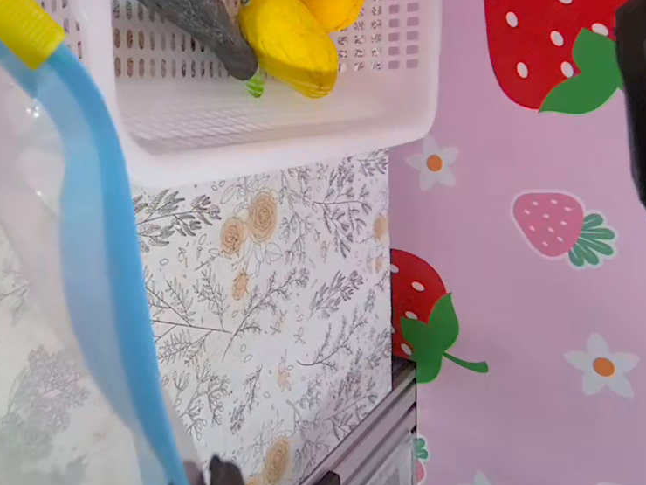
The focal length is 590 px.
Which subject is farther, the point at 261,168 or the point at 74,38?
the point at 261,168

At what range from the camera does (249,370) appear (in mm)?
486

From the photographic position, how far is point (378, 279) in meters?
0.684

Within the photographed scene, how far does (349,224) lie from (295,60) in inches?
9.18

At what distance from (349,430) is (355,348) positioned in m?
0.080

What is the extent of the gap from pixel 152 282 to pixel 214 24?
6.37 inches

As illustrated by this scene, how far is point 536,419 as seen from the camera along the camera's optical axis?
29.14 inches

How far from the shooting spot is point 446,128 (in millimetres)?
706

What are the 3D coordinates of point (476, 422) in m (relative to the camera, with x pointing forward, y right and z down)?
(0.778, 0.170, 0.192)

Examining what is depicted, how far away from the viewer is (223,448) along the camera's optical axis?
0.468 m

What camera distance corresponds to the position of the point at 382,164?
0.670 m

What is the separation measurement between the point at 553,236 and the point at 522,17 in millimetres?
217

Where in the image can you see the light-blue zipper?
(93, 190)

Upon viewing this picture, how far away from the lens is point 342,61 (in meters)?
0.496

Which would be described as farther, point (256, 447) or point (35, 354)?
point (256, 447)

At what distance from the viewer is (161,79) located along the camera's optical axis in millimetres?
361

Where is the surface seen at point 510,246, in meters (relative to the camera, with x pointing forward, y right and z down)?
(0.706, 0.197, -0.001)

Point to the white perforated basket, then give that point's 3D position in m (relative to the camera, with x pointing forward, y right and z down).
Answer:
(257,152), at (0.285, -0.034, -0.042)

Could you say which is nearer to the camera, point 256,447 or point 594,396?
point 256,447
